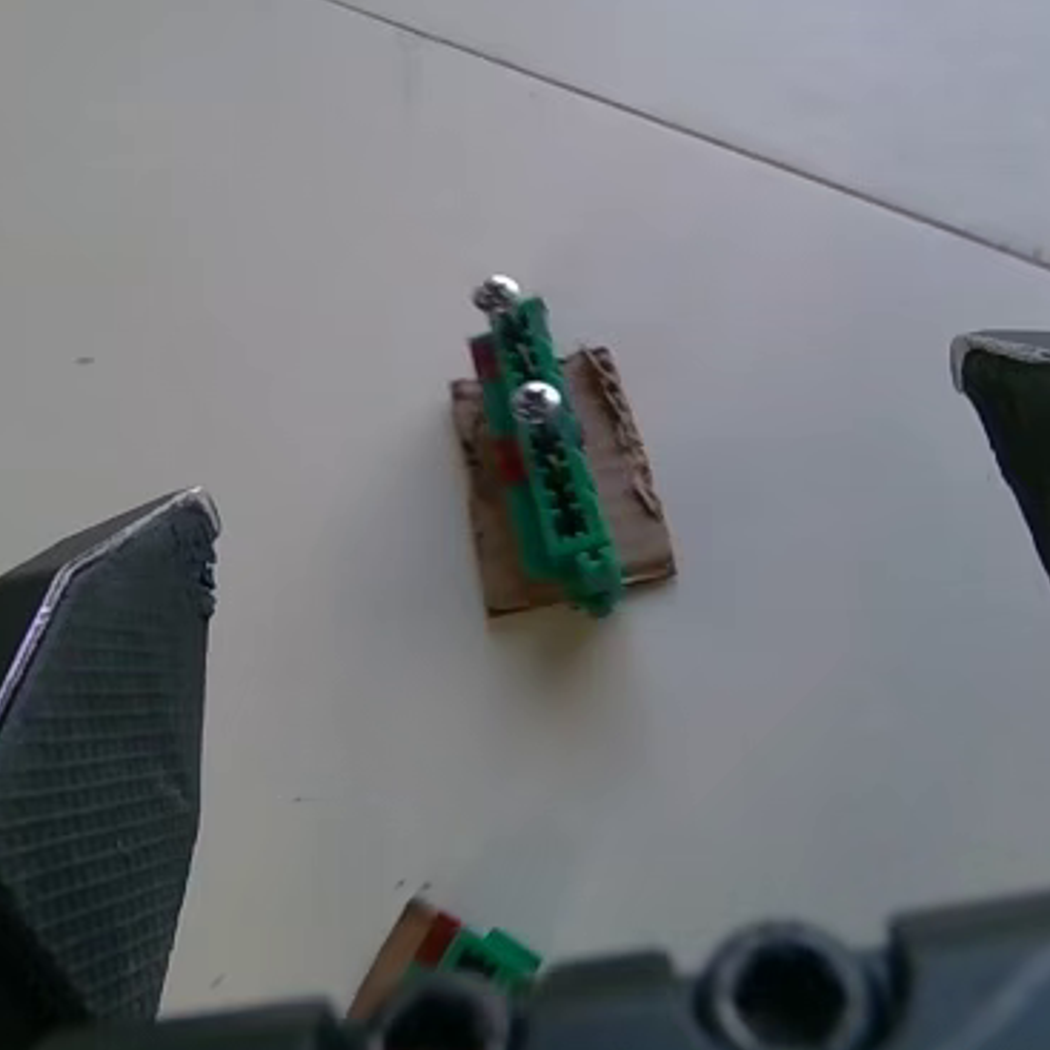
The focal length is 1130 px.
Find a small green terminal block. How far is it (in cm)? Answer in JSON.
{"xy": [562, 536], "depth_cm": 14.6}
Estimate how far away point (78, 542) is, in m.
0.09
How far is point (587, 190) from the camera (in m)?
0.18
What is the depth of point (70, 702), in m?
0.07
